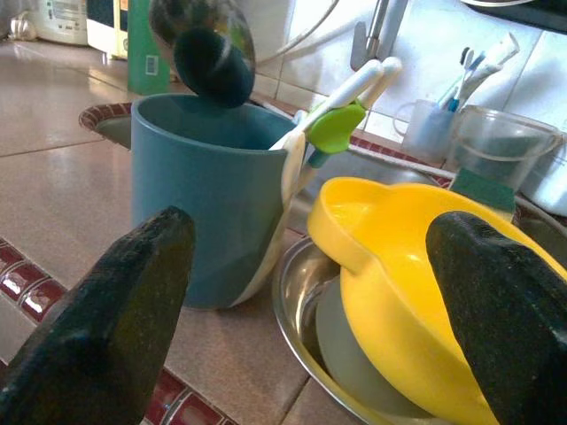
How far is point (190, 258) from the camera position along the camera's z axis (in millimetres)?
96

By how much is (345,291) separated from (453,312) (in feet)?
0.203

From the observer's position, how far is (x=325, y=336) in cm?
16.4

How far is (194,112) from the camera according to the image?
19.7cm

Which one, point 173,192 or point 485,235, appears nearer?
point 485,235

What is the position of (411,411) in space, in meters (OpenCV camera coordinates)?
(0.049, 0.079, 0.137)

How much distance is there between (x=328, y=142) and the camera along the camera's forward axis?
0.159m

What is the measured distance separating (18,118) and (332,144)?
35.7cm

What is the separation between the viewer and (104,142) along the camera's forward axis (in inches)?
13.77

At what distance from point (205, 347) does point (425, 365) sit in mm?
99

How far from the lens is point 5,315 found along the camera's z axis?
0.179 m

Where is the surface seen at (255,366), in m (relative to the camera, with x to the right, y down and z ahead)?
(-0.013, 0.074, 0.166)

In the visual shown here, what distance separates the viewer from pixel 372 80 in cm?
13.3

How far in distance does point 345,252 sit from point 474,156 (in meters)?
0.402

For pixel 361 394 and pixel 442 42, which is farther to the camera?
pixel 442 42

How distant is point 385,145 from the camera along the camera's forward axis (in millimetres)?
585

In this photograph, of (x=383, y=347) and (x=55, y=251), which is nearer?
(x=383, y=347)
